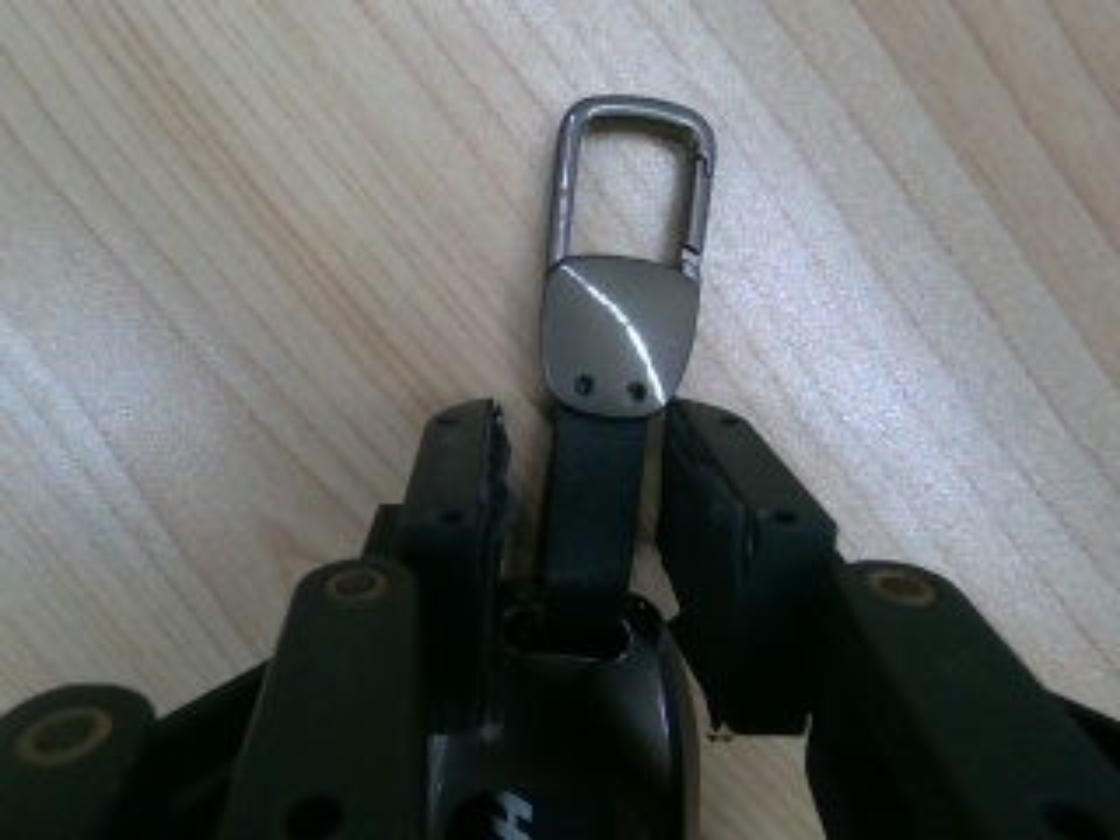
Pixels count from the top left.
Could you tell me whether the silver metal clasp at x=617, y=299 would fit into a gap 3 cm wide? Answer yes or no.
yes

